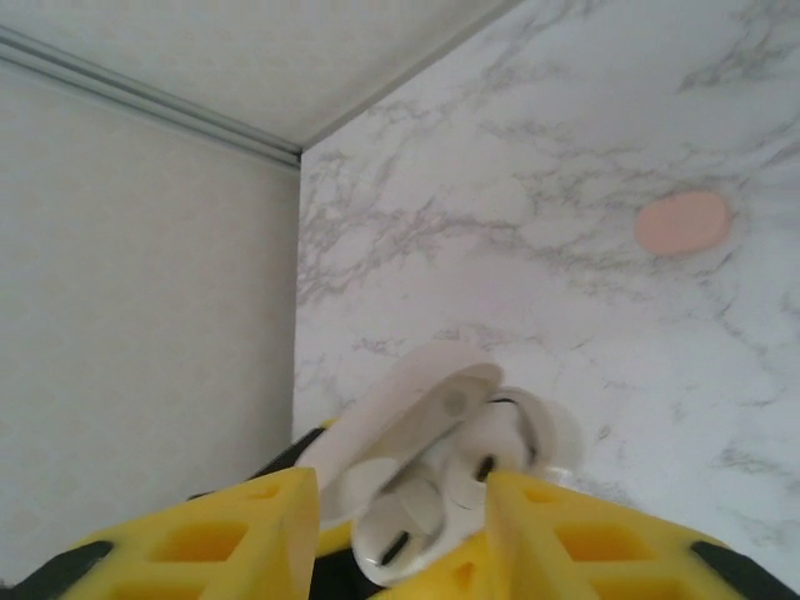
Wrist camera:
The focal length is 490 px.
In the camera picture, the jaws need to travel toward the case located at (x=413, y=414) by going up.
